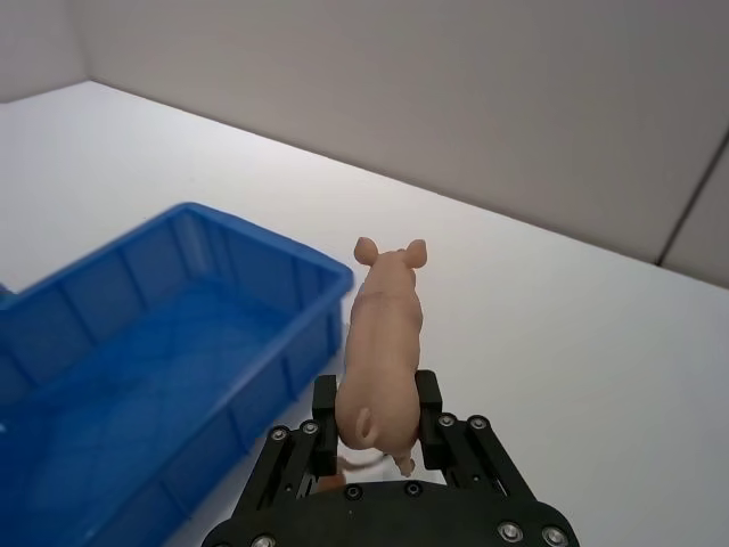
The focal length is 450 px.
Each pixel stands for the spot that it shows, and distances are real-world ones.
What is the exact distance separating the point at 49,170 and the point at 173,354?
396mm

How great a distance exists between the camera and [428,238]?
1.502 ft

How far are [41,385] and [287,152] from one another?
1.286 feet

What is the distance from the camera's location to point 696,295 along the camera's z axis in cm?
38.5

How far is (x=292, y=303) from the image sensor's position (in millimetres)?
361

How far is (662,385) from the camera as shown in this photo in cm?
32.1

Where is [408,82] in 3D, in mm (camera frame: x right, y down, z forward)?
(50, -206, 480)

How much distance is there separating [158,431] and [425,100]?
40.1cm

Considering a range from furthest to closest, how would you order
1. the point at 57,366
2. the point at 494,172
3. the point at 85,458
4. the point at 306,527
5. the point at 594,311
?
the point at 494,172 > the point at 594,311 > the point at 57,366 > the point at 85,458 > the point at 306,527

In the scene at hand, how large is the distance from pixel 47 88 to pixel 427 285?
78.6cm

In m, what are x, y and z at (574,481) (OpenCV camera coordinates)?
(0.130, 0.127, 0.272)

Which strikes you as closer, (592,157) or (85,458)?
(85,458)

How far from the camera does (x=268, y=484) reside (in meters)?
0.127

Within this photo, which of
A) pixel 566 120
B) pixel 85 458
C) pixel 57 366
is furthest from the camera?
pixel 566 120

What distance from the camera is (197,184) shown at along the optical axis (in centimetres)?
54.7

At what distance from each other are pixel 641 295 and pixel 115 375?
434mm

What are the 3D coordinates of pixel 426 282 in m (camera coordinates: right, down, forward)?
(0.059, 0.007, 0.410)

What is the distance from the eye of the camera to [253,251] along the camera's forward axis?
0.353m

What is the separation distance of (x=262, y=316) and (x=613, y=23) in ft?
1.179

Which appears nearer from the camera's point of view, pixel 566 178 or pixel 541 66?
pixel 541 66

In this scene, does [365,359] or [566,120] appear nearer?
[365,359]

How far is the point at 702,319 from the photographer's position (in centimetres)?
36.4

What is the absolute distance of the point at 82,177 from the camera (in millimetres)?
558
